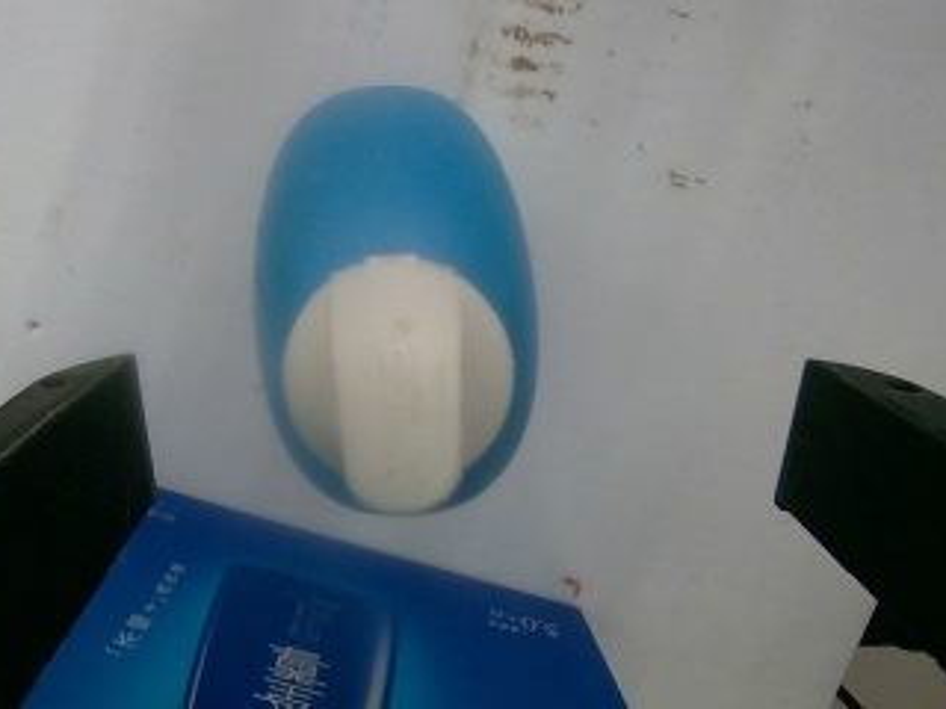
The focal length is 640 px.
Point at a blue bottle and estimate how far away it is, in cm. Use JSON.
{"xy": [391, 258], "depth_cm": 9.5}
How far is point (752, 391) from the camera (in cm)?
28.5
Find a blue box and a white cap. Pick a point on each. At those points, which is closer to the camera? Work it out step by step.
Blue box: pixel (249, 612), depth ≈ 22.1 cm
White cap: pixel (397, 367), depth ≈ 8.3 cm
Compare the depths: 8.3 < 22.1
Closer: white cap
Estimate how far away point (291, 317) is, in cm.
9.8
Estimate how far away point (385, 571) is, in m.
0.278
